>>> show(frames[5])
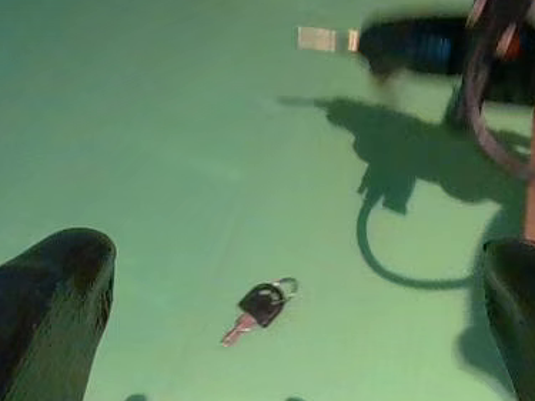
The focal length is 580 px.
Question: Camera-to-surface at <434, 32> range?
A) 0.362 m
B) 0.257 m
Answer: B) 0.257 m

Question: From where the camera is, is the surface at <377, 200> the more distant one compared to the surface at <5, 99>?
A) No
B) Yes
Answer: A) No

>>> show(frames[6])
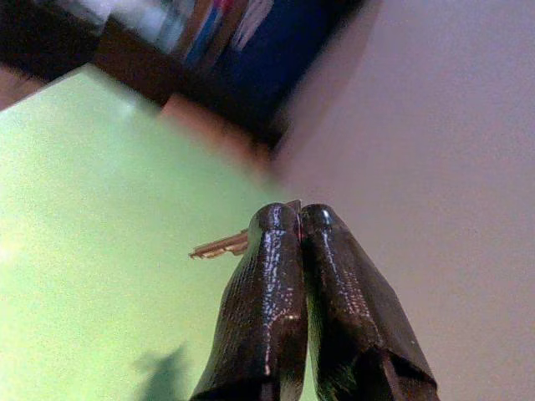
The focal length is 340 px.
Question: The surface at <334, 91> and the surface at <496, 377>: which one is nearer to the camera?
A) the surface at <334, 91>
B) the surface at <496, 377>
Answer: B) the surface at <496, 377>

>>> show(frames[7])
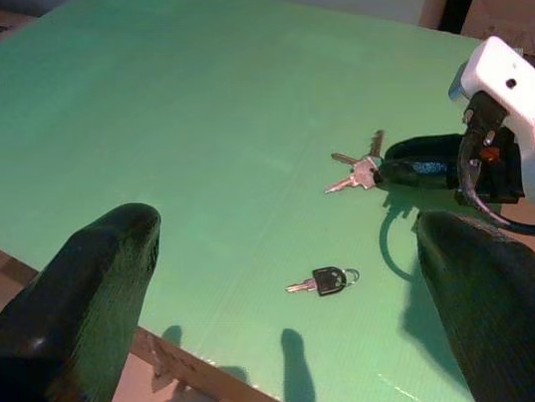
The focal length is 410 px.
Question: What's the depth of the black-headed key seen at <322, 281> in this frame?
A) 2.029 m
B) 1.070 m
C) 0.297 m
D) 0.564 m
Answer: C) 0.297 m

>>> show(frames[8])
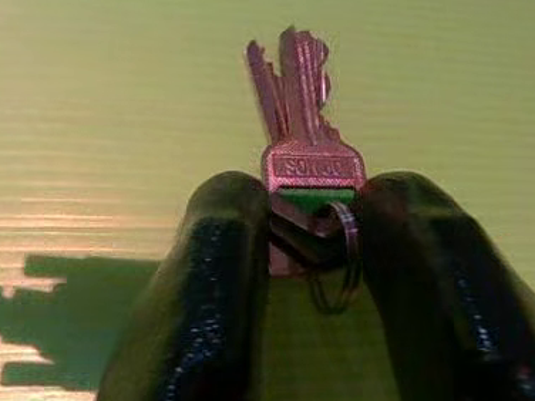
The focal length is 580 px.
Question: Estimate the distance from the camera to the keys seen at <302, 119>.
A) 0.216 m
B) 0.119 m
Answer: B) 0.119 m

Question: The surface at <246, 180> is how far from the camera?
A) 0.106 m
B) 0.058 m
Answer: A) 0.106 m

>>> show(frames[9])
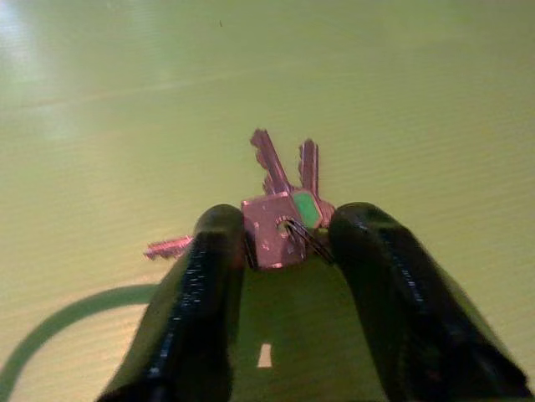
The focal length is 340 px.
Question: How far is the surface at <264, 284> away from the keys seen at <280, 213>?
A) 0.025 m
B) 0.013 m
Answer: A) 0.025 m

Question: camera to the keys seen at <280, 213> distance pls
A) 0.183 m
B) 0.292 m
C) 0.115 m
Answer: C) 0.115 m

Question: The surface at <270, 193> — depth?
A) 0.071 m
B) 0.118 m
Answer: B) 0.118 m

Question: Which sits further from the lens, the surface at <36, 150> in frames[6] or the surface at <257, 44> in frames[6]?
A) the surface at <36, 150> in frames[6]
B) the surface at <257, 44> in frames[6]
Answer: B) the surface at <257, 44> in frames[6]

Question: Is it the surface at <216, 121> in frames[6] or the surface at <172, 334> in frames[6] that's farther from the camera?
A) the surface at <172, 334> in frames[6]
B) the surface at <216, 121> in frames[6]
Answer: B) the surface at <216, 121> in frames[6]

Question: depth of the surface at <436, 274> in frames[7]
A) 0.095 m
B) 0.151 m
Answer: A) 0.095 m

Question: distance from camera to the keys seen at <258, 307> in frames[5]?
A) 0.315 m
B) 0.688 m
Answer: A) 0.315 m

